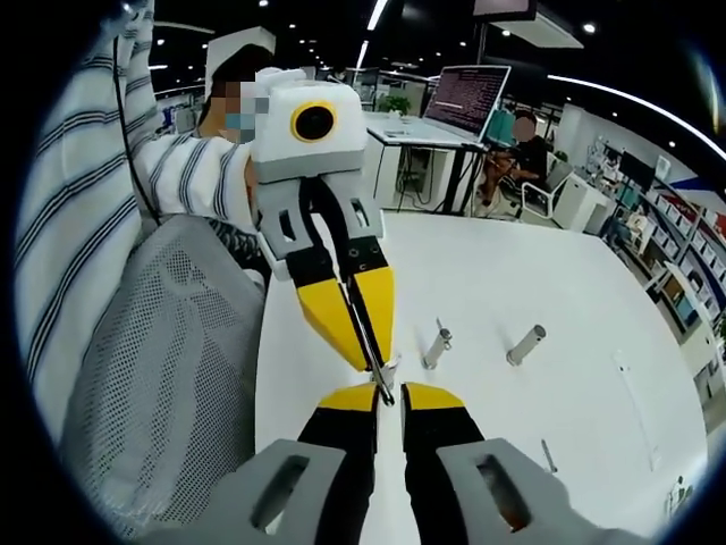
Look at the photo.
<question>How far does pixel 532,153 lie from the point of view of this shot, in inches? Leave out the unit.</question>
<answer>62</answer>
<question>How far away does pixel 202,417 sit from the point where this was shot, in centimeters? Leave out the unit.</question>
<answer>16</answer>
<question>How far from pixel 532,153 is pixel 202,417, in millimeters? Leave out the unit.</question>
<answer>2387</answer>
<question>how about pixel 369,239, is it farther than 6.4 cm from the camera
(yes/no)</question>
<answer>yes</answer>
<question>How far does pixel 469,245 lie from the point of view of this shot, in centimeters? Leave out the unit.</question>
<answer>46</answer>
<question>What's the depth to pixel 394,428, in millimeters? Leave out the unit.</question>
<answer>204</answer>
